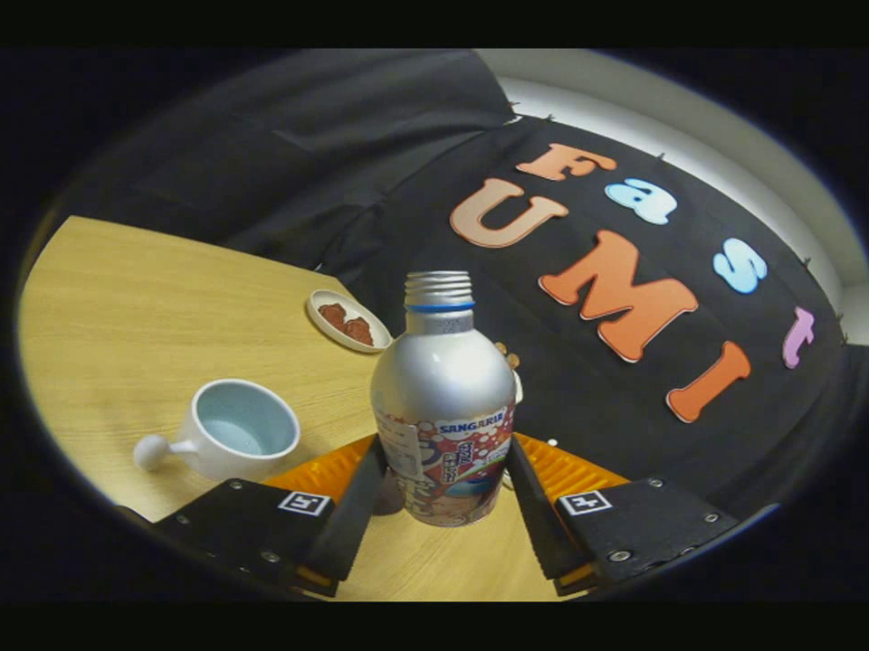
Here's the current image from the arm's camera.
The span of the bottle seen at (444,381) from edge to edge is 6 centimeters.
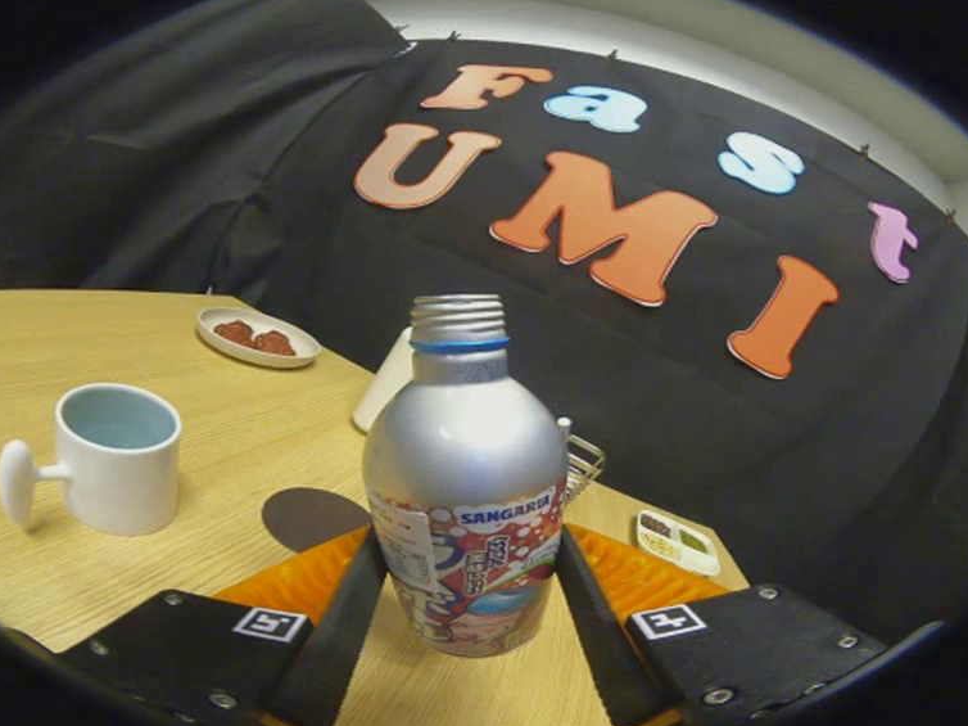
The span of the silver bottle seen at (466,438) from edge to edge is 6 centimeters.
